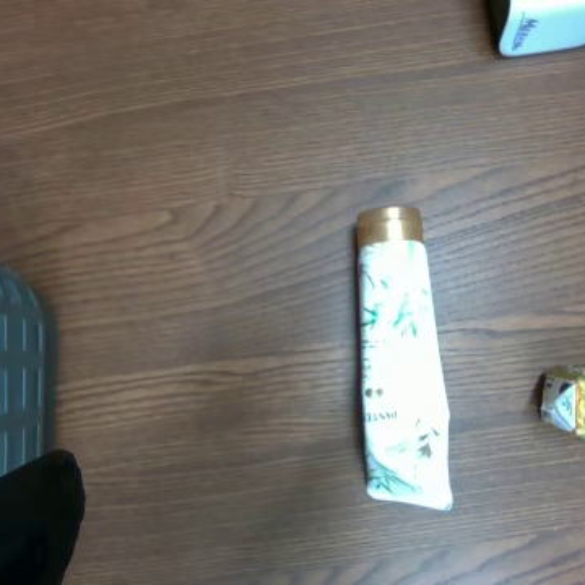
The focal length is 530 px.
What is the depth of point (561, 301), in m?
0.41
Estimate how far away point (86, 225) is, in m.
0.41
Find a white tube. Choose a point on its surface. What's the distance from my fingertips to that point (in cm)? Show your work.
Where the fingertips would meet: at (343, 481), depth ≈ 9.5 cm
White tube: at (402, 372), depth ≈ 35.6 cm
Ahead = object depth - fingertip depth = 35.6 - 9.5 = 26.1 cm
Right of the fingertips ≈ 3.7 cm
Down from the fingertips ≈ 1.9 cm
Straight-line distance = √(ahead² + right² + down²) = √(26.1² + 3.7² + 1.9²) = 26.4 cm
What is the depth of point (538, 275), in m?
0.41
